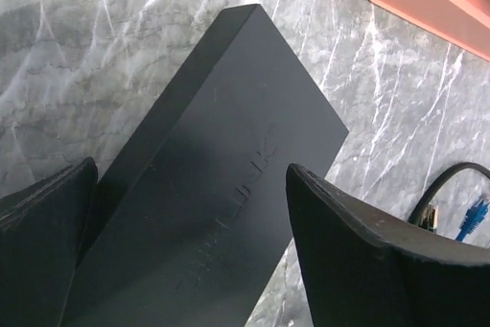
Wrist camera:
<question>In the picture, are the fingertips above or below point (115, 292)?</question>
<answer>In the picture, the fingertips are above point (115, 292).</answer>
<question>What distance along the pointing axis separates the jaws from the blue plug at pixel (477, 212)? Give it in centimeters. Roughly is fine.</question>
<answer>Counting only the direction the gripper points, the blue plug at pixel (477, 212) is ahead of the jaw tips by 9 cm.</answer>
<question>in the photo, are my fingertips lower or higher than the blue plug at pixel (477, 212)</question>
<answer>The fingertips are higher in the photo.</answer>
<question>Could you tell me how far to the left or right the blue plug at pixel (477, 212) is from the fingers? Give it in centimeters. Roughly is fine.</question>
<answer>The lateral move that lines the hand up with the blue plug at pixel (477, 212) is 27 cm to the right.</answer>
